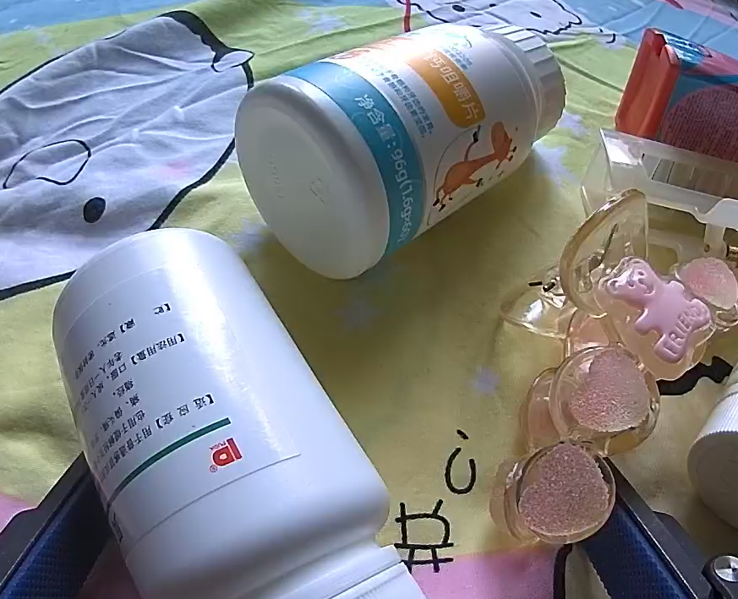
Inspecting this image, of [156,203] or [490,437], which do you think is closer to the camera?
[490,437]

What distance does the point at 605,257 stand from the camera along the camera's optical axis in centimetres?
10.3

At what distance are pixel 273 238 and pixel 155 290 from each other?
6.5 cm

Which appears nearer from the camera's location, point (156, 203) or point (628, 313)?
point (628, 313)

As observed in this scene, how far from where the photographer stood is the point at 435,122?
0.364ft

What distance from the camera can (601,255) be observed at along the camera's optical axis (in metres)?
0.103

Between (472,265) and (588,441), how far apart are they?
66mm

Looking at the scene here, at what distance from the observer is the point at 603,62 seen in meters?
0.221

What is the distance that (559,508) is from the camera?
8.0 cm

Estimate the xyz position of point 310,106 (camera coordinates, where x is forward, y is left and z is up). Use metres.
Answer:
(0.100, 0.012, 0.039)

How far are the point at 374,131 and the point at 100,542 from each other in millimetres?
101

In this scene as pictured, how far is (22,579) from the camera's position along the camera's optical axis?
60 millimetres

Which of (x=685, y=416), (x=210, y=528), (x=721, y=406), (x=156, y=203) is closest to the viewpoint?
(x=210, y=528)

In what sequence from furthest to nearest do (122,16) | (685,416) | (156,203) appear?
(122,16) > (156,203) > (685,416)

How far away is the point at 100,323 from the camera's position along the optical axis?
0.077 meters

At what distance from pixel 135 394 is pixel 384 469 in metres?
0.058

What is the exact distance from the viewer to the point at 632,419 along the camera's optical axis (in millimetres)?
84

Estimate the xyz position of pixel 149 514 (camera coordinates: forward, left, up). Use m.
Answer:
(0.062, 0.030, -0.029)

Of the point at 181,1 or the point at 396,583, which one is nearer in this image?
the point at 396,583

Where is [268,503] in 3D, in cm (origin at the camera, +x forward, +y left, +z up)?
(6.2, 1.3, -2.6)

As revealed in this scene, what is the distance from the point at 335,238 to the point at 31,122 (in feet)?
0.483

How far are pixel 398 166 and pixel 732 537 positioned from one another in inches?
4.78

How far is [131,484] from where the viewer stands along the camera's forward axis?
2.56 inches
